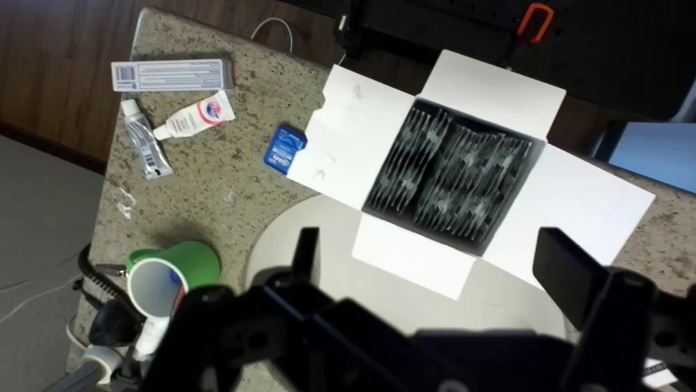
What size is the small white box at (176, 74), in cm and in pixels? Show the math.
True span ≈ 14.5 cm
Edge pixels: (112, 76), (232, 74)
Span in the image = √((232 − 112)² + (76 − 74)²) = 120 px
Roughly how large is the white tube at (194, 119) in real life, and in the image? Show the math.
True span ≈ 10.1 cm
Edge pixels: (156, 138), (229, 104)
Span in the image = √((229 − 156)² + (138 − 104)²) = 81 px
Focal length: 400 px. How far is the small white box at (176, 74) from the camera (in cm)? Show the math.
Distance from the camera = focal length × true span / span in the image = 400 × 14.5 / 120 = 48.3 cm
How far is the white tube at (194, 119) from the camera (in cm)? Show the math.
Distance from the camera = focal length × true span / span in the image = 400 × 10.1 / 81 = 49.9 cm
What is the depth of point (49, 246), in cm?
86.6
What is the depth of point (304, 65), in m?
0.457
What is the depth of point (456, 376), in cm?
7.3
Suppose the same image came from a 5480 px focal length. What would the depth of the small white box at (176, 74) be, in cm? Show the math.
Distance from the camera = focal length × true span / span in the image = 5480 × 14.5 / 120 = 662.2 cm
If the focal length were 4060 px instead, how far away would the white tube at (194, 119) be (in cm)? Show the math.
Distance from the camera = focal length × true span / span in the image = 4060 × 10.1 / 81 = 506.2 cm
